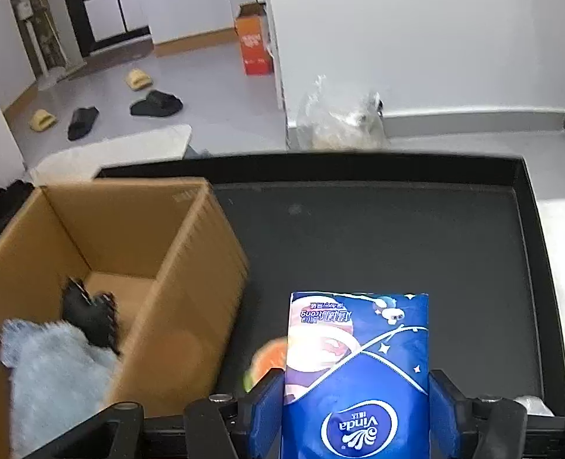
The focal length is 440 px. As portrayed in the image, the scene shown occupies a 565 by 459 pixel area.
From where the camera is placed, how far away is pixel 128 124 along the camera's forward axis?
5.349 feet

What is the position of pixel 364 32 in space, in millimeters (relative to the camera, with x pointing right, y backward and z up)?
(194, -1051, 522)

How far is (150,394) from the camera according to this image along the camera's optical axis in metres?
0.187

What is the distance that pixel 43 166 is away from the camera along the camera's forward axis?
1524 mm

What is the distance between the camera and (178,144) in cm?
140.0

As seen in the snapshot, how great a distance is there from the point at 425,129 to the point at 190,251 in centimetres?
113.4

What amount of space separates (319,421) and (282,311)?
17.0 cm

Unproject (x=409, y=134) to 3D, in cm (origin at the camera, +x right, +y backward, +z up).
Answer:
(36.4, -122.8, 28.5)

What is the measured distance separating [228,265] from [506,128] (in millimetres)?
1223

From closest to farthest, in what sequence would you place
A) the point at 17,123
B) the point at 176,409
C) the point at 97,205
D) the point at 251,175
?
the point at 176,409 < the point at 97,205 < the point at 251,175 < the point at 17,123

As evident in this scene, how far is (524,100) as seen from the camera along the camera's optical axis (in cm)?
114.3

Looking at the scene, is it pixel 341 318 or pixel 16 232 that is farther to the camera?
pixel 16 232

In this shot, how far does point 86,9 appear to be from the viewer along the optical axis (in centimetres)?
245.0

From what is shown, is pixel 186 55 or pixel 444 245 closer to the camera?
pixel 444 245

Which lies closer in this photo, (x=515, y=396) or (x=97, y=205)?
(x=515, y=396)

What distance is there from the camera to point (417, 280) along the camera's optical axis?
11.12 inches

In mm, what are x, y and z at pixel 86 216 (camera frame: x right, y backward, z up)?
(-143, -295, 12)

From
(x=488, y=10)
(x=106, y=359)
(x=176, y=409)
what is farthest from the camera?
(x=488, y=10)

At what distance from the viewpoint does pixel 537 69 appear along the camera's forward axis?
106.9 cm

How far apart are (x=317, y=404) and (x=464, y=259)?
0.678 feet

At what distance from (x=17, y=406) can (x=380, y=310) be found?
18.6cm

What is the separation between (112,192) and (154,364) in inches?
5.09

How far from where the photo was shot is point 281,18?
3.393 ft
